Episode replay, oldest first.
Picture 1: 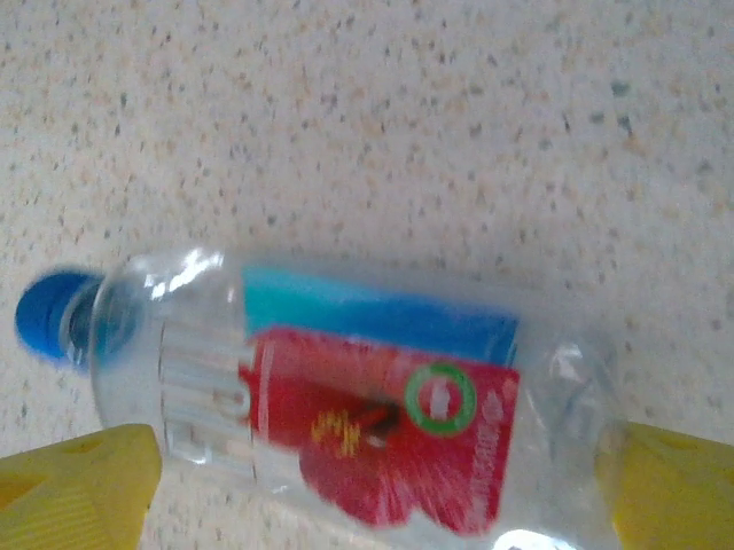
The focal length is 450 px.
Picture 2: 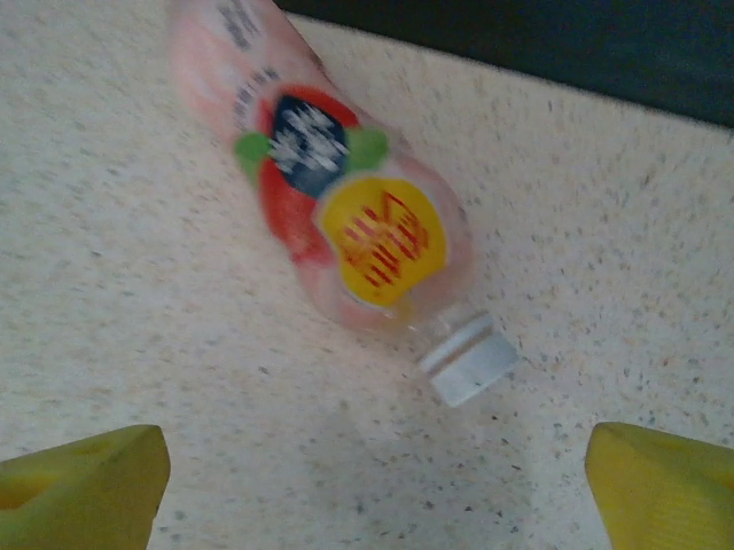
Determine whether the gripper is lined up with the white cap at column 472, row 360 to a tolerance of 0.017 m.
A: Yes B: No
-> B
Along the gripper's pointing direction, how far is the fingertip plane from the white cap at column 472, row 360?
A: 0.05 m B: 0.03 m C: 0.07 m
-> A
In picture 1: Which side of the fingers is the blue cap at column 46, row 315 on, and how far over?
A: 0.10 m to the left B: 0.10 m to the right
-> A
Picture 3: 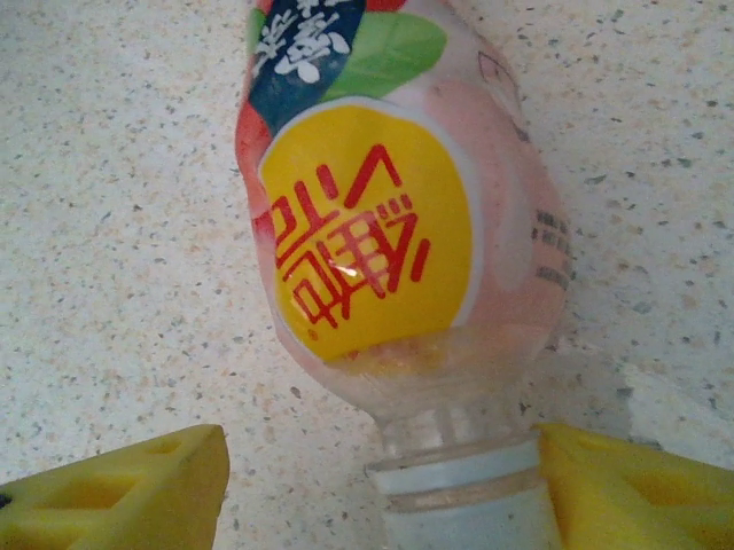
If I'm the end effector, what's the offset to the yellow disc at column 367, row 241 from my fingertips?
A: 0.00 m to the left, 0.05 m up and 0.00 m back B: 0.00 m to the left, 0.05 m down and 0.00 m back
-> A
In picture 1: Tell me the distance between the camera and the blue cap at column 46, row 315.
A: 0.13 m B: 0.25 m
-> A
